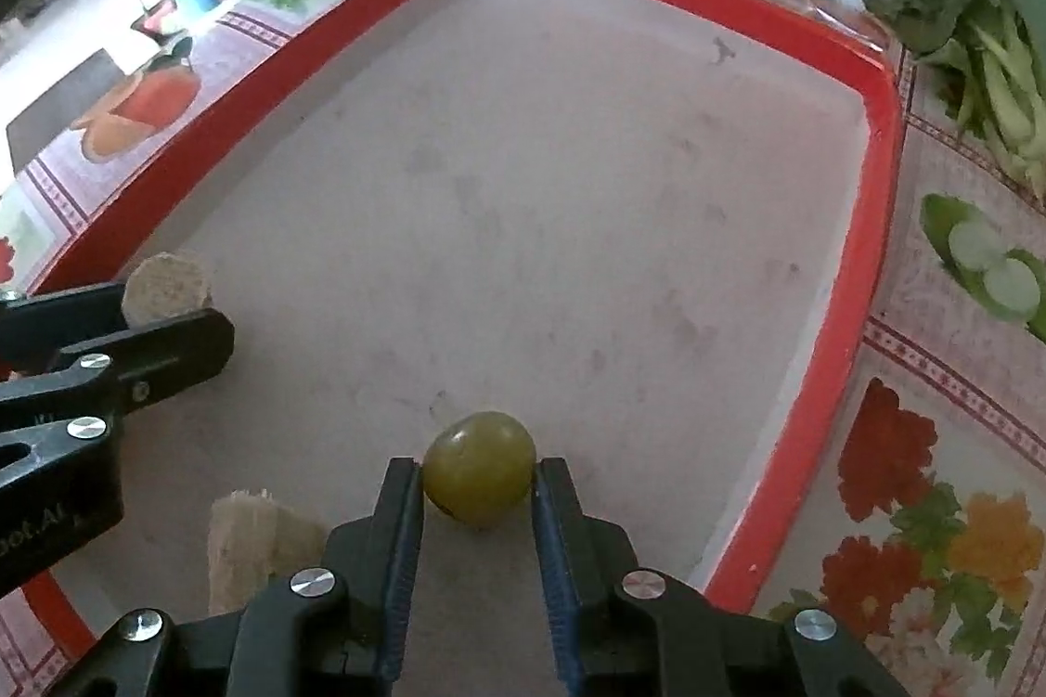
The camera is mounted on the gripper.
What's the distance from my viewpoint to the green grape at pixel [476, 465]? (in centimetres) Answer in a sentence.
The distance from the camera to the green grape at pixel [476, 465] is 11.5 centimetres.
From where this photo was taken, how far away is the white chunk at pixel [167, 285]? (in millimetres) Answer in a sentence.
From where the picture was taken, the white chunk at pixel [167, 285] is about 140 millimetres away.
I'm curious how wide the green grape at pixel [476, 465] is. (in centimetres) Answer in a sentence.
The green grape at pixel [476, 465] measures 2.5 centimetres across.
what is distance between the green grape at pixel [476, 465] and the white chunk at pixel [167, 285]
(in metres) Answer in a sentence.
Taking depth into account, the green grape at pixel [476, 465] and the white chunk at pixel [167, 285] are 0.096 metres apart.
